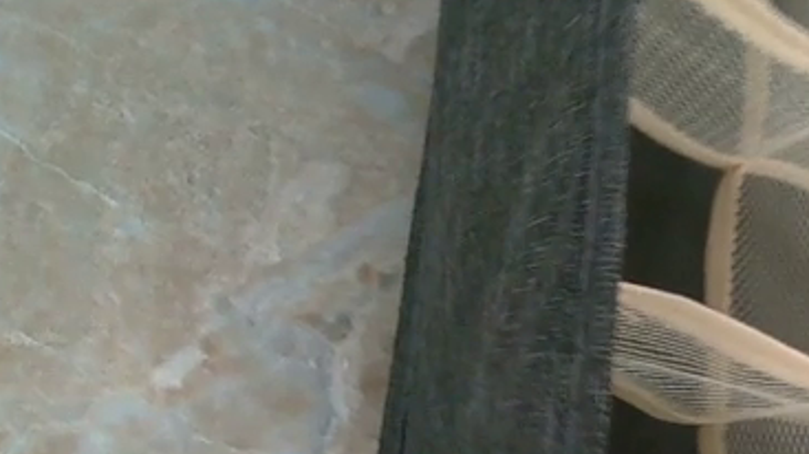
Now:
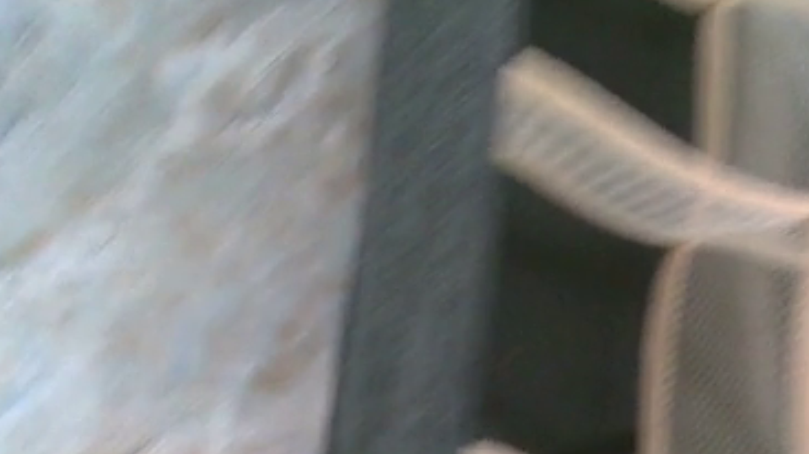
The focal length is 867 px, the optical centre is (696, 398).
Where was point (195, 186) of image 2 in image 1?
out of view
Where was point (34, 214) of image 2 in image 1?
out of view
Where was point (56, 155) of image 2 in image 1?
out of view
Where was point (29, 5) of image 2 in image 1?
out of view
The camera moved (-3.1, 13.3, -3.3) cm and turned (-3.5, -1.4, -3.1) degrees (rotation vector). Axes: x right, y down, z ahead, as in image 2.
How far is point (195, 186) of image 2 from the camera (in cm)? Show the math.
Same point in image 1: out of view, so can't triangulate
Depth by eye ~ 18.1 cm
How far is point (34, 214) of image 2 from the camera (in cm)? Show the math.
Same point in image 1: out of view, so can't triangulate
Depth by eye ~ 16.7 cm
